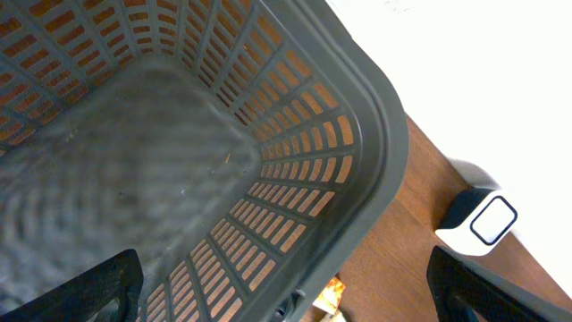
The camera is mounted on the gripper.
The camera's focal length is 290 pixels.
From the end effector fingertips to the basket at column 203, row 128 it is 353 mm.
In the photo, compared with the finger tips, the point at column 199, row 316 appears lower.
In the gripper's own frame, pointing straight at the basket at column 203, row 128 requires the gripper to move down.
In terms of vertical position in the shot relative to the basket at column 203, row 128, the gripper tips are further down.
